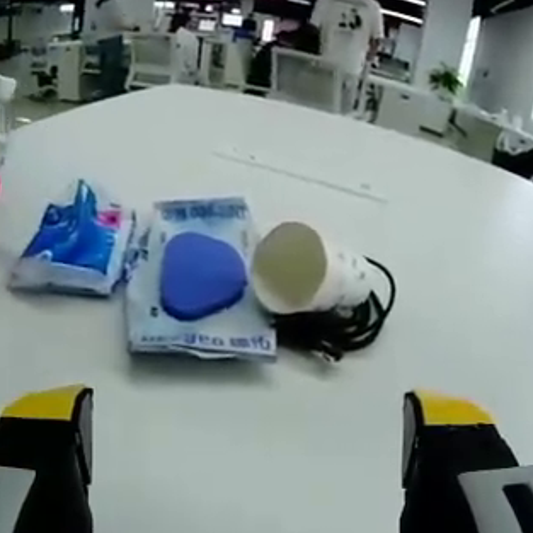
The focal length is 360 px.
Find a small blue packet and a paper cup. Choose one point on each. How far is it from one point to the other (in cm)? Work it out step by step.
Small blue packet: at (77, 247), depth ≈ 30.1 cm
Paper cup: at (300, 273), depth ≈ 25.1 cm
Difference across the image ≈ 19.1 cm
Depth difference = 30.1 − 25.1 = 5.0 cm
Distance = √(difference across the image² + depth difference²) = √(19.1² + 5.0²) = 19.7 cm
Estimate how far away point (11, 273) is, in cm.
26.7
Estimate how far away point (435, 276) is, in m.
0.375
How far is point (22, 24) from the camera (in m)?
4.430
